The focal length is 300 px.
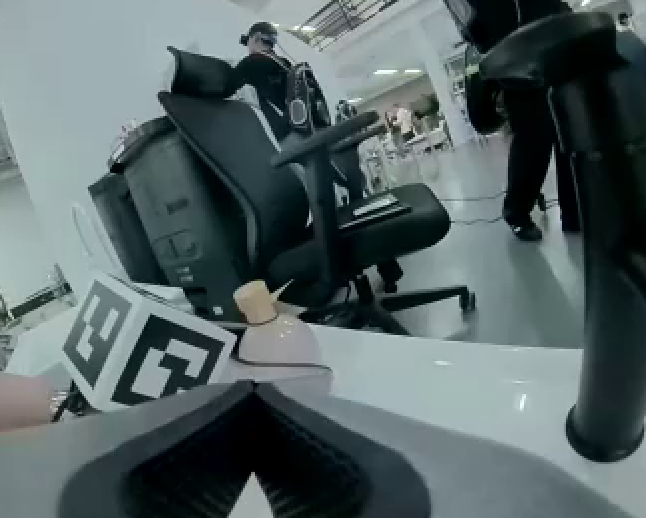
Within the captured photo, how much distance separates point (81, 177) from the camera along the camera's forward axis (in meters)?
1.041

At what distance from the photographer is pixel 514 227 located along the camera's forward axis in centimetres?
149.4

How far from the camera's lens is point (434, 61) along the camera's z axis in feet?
14.302

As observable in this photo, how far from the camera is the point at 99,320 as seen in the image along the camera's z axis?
0.460 feet

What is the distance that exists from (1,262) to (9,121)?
3338mm

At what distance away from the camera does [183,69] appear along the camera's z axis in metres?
0.734

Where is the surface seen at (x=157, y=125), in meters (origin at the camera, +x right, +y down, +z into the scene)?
(-0.574, -0.477, 0.910)

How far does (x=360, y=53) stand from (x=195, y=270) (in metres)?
5.593

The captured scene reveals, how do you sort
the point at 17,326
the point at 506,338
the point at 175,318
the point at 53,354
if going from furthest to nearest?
the point at 17,326, the point at 506,338, the point at 53,354, the point at 175,318

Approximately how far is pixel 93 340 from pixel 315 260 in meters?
0.614

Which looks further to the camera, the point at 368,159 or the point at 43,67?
the point at 368,159

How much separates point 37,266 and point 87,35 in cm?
312.8

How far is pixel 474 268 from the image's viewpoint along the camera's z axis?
131.8 cm

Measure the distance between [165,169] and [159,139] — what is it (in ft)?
0.379

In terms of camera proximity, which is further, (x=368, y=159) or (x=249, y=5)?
(x=249, y=5)

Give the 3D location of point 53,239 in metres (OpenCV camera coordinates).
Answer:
(-1.127, -0.065, 0.968)

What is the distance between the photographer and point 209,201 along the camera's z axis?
101.7 cm

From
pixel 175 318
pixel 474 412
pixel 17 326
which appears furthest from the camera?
pixel 17 326

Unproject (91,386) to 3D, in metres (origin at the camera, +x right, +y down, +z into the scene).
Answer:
(-0.115, 0.069, 0.122)

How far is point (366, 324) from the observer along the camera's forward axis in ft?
3.283

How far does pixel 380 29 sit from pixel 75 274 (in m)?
5.786

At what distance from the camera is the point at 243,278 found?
1.084 meters

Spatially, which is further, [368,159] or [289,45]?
[368,159]
